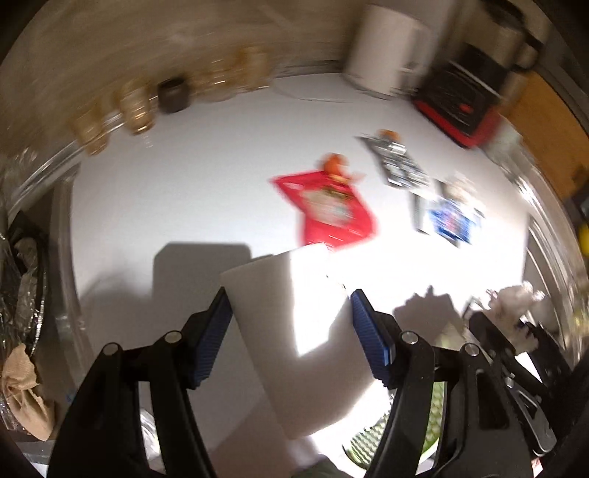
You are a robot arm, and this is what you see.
Which is the more distant of the white foam block seen at (x=295, y=331) and point (x=177, y=121)? point (x=177, y=121)
Seen from the camera, which is farther off, point (x=278, y=396) or point (x=199, y=364)? point (x=278, y=396)
How far apart, point to point, are point (x=199, y=364) and the white foam block seen at (x=295, y=331) (inches)? Roughly is fine. Don't use digits. two inches
Distance of point (x=154, y=180) from the lens (inches)? Roughly is fine. Don't use digits. ten inches
Point (x=400, y=273) is less than 5.1 inches from camera, true? Yes or no? no
What's the distance between point (x=400, y=273) and point (x=177, y=121) (inches)? Roughly is fine. Don't use digits. sixteen inches
What distance is point (x=334, y=379) from the camera at (inches)? Roughly is fine. Don't use digits. four inches
Distance, point (x=154, y=180) to point (x=334, y=379) (inches)? Roughly is fine. Don't use digits. twelve inches
